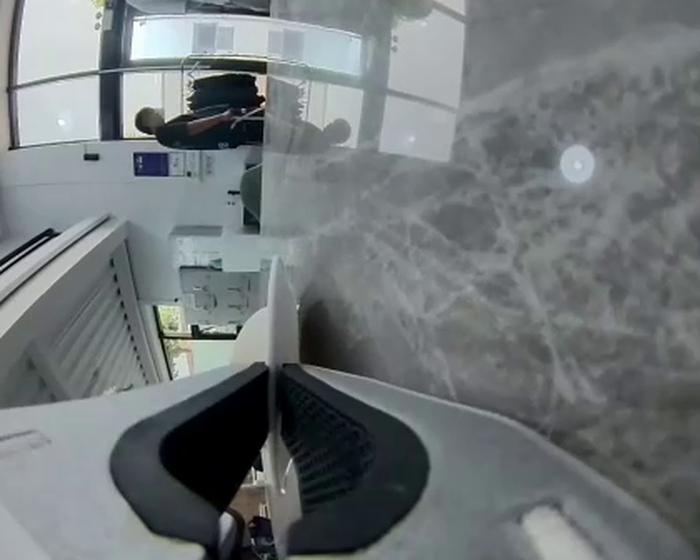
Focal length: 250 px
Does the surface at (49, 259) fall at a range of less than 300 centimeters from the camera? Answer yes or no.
Yes
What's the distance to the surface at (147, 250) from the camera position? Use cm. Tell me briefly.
The camera sees the surface at (147, 250) at a depth of 264.6 centimeters.
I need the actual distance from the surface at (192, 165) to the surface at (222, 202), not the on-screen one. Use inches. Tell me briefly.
The real-world distance between the surface at (192, 165) and the surface at (222, 202) is approximately 23.1 inches.
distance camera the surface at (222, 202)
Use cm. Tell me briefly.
The z-distance from the camera to the surface at (222, 202) is 271.3 centimeters.
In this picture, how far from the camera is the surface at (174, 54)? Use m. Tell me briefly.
Seen from the camera, the surface at (174, 54) lies at a depth of 1.754 meters.
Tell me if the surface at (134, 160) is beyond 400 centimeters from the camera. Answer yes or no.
No
